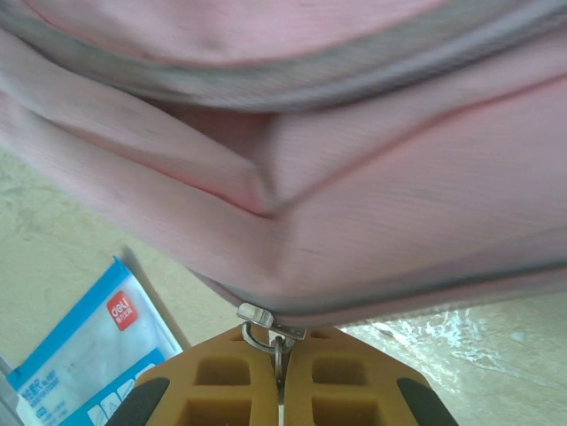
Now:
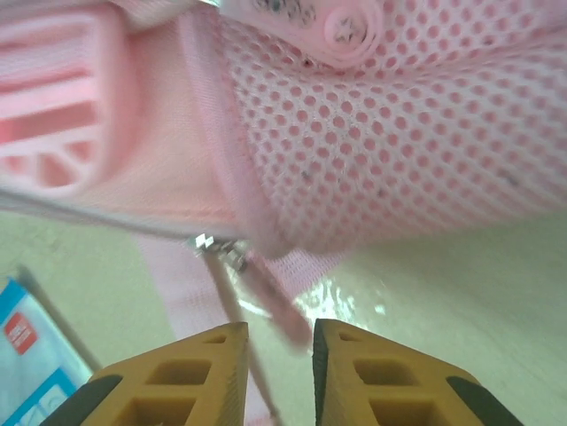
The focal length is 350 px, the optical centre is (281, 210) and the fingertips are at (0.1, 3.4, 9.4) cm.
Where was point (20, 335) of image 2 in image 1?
[122, 312]
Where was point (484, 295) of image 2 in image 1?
out of view
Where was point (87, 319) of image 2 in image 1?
[184, 306]
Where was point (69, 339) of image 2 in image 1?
[166, 322]
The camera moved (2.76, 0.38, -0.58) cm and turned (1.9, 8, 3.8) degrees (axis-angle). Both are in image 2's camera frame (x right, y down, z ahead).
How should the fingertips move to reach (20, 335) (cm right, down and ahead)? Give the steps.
Match in image 1: (122, 312)
Lens distortion: small
With the camera's turn undone = (122, 312) rotated by (-1.9, -8, -3.8) degrees = (65, 346)
Disparity in x = 65 - 20 = 45 px
Pixels from centre = 65 - 281 = -216 px
Depth = (focal length * move right - pixels from centre * move ahead) / disparity = (350 * 2.76 - (-216) * (-0.58)) / 45 = (966 - 125.28) / 45 = 840.72 / 45 = 18.7 cm
Right of the camera: about -14.1 cm
Down from the camera: about 6.7 cm
Offset = (right, down, depth) - fingertips = (-14.1, 6.7, 18.7) - (0.1, 3.4, 9.4) = (-14.2, 3.3, 9.3) cm
Between the fingers? no
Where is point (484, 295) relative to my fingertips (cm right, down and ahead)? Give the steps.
Match in image 1: out of view, so can't triangulate
Depth: about 11.6 cm
Right of the camera = (x - centre x) * depth / focal length = (484 - 281) * 11.6 / 350 = 6.7 cm
Down from the camera = (y - centre y) * depth / focal length = (295 - 210) * 11.6 / 350 = 2.8 cm
Offset = (right, down, depth) - fingertips = (6.7, 2.8, 11.6) - (0.1, 3.4, 9.4) = (6.6, -0.6, 2.2) cm
Between the fingers? no
